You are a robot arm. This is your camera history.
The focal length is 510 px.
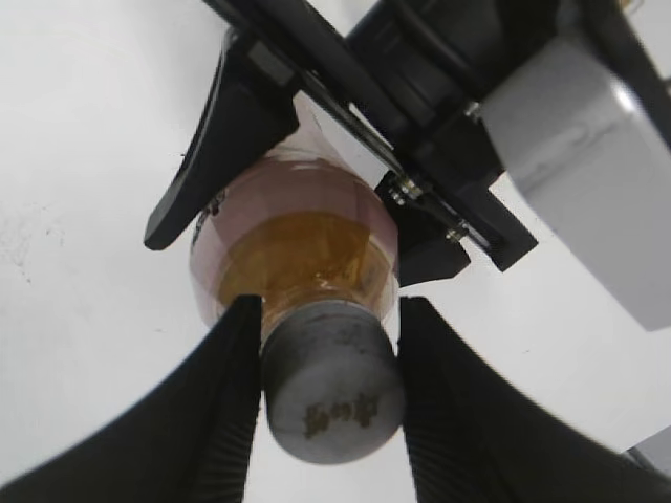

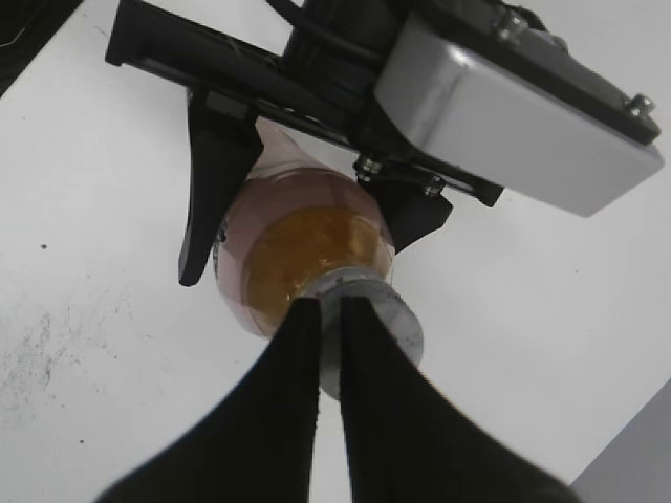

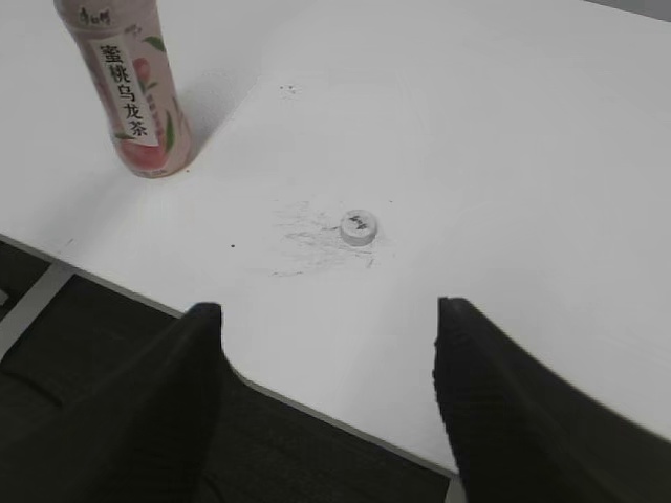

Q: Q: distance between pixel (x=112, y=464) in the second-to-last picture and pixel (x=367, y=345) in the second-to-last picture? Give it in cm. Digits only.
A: 33.5
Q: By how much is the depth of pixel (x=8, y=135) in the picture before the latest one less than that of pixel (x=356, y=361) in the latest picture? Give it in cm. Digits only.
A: 7.3
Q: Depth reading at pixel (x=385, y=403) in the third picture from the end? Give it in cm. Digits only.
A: 9.7
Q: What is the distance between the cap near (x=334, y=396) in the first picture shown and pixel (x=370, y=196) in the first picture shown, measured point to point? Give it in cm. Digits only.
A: 6.5
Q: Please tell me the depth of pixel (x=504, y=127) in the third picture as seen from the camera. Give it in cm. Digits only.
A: 49.7
